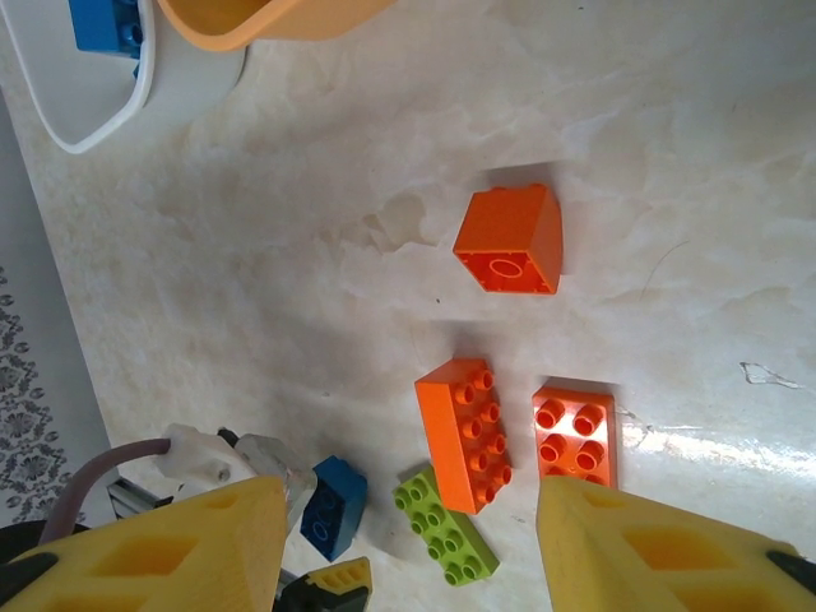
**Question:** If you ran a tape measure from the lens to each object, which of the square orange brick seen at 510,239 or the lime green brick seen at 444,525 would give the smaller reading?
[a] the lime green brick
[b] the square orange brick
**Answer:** b

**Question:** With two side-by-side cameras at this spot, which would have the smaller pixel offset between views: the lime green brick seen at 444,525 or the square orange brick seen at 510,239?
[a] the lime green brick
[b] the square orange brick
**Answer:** a

